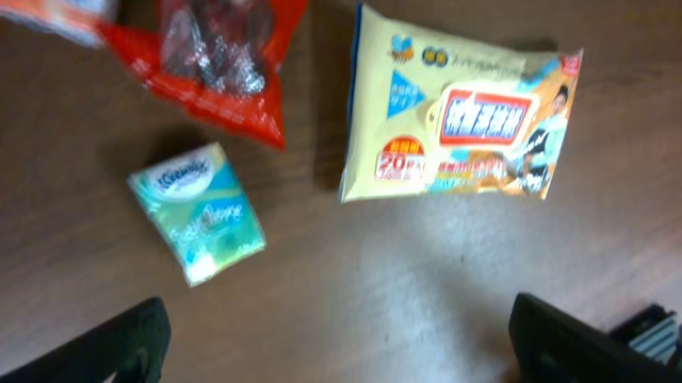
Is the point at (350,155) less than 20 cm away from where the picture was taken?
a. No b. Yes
a.
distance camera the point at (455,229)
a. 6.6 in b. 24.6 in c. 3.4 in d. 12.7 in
d.
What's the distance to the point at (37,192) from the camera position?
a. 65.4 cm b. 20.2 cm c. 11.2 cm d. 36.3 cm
b.
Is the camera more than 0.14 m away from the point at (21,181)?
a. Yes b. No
a.
